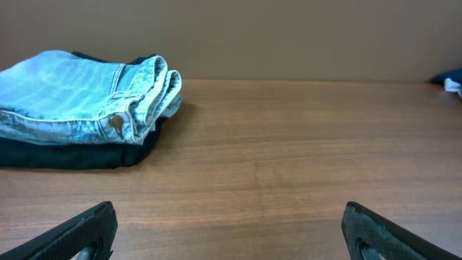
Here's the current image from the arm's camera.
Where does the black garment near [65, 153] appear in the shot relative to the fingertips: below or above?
The black garment near [65, 153] appears above the fingertips in the shot.
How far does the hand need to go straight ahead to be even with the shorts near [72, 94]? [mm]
I'd say 301 millimeters.
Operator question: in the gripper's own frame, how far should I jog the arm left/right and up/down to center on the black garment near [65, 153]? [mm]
The gripper should go 225 millimeters to the left and 94 millimeters down.
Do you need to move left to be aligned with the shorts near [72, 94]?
yes
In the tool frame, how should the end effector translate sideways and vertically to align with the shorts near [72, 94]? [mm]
The alignment correction needed for the shorts near [72, 94] in the tool frame is 264 millimeters to the left and 43 millimeters down.
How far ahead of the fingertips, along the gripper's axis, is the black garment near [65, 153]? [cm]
About 19.8 centimeters.
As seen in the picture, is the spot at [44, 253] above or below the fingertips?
The spot at [44, 253] appears below the fingertips in the picture.
